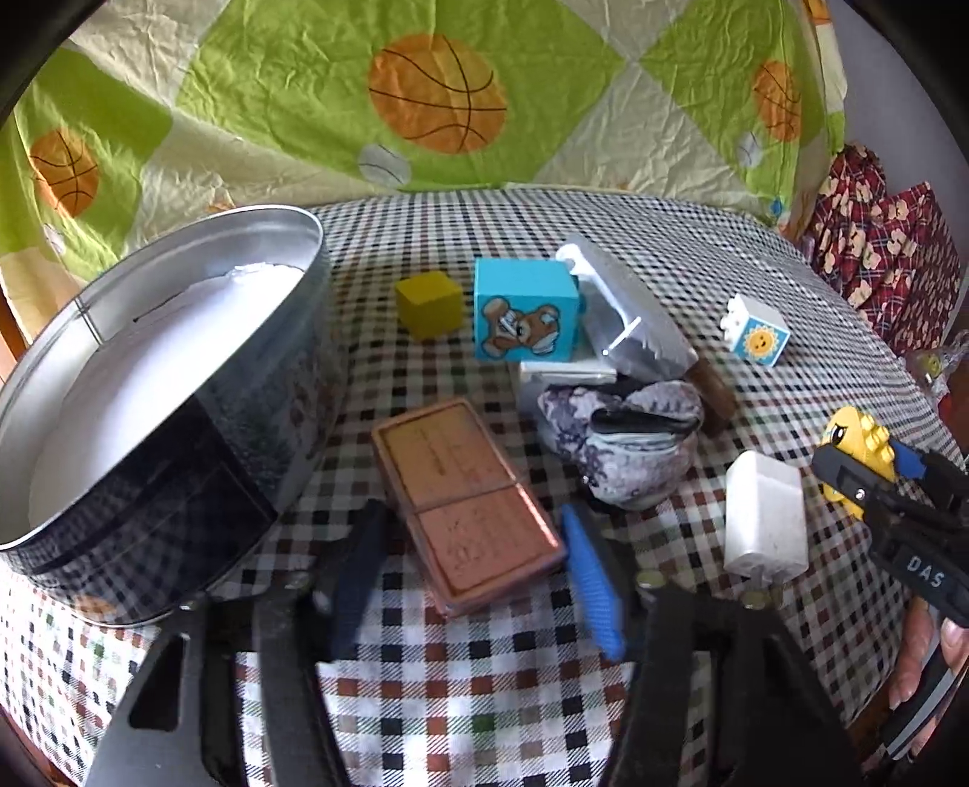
- In terms of width, is the box at (526, 301) smaller than 0.6 inches? Return a boolean.
= False
- Does the small yellow cube at (429, 299) have a width above 0.74 inches? Return a boolean.
= True
- the move from the box at (526, 301) to the small yellow cube at (429, 299) in camera left/right, up/down, forward/back? [inches] Use signs: + is right and up and forward.
= -1.6, 0.7, 2.2
